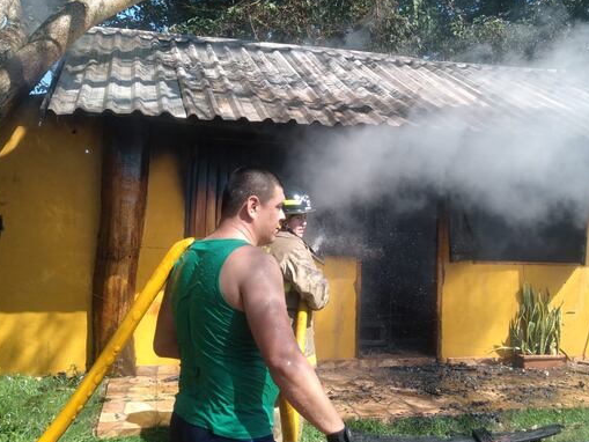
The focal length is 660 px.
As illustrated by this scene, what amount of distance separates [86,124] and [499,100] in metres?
4.98

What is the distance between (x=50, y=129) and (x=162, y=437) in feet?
11.3

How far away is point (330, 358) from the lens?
305 inches

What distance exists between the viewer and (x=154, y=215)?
7223 mm

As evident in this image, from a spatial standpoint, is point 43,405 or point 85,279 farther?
point 85,279

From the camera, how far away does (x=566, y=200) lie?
8320 millimetres

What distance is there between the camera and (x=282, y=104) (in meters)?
6.95

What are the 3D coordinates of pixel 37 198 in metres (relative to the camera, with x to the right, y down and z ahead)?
(-2.62, -0.24, 6.98)

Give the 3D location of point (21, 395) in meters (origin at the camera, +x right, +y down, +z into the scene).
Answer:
(-2.47, 1.58, 6.29)

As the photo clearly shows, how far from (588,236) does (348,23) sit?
20.5 ft

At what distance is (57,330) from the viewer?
704 cm

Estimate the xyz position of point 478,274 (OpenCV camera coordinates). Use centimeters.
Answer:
(230, 67, 810)

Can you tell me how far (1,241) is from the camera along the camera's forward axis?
6.93 metres

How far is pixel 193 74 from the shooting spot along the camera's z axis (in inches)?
301

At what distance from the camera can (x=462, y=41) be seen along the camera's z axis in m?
13.6

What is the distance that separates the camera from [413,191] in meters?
8.04

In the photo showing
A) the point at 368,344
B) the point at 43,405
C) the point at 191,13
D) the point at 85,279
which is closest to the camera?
the point at 43,405

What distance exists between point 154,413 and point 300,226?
2179 mm

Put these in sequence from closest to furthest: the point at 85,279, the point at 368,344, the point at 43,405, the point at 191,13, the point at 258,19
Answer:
the point at 43,405 < the point at 85,279 < the point at 368,344 < the point at 258,19 < the point at 191,13

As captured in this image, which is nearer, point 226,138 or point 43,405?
point 43,405

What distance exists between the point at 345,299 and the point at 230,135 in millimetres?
2305

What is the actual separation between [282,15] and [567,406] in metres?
8.45

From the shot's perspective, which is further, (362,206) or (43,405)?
(362,206)
